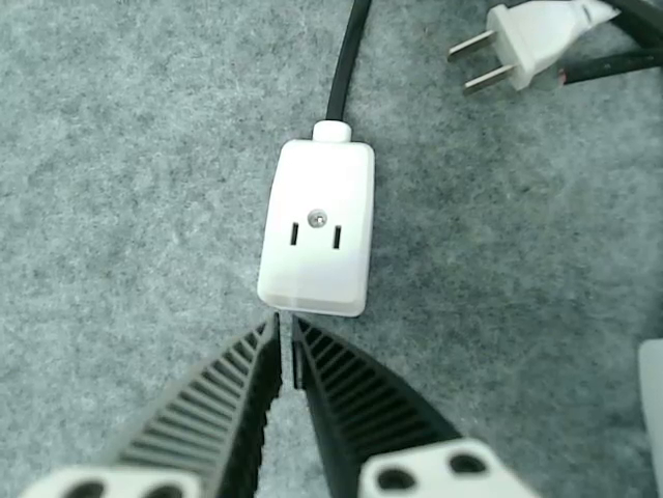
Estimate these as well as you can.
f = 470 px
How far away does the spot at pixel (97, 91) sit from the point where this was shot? 6.5 inches
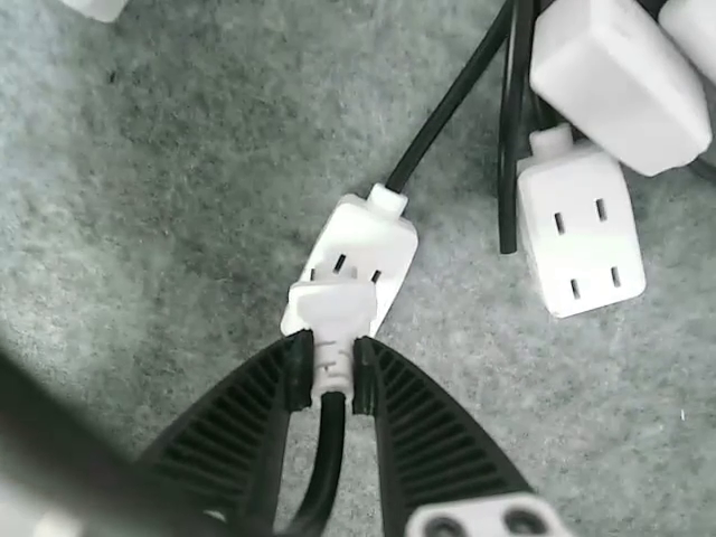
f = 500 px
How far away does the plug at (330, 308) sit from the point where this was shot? 5.4 inches
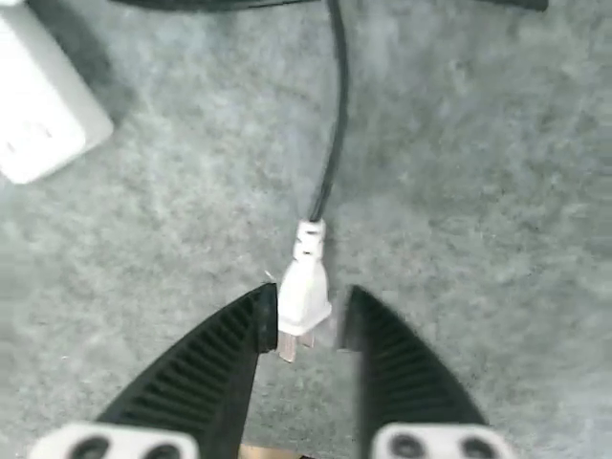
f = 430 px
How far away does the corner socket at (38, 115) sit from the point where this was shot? 4.7 inches
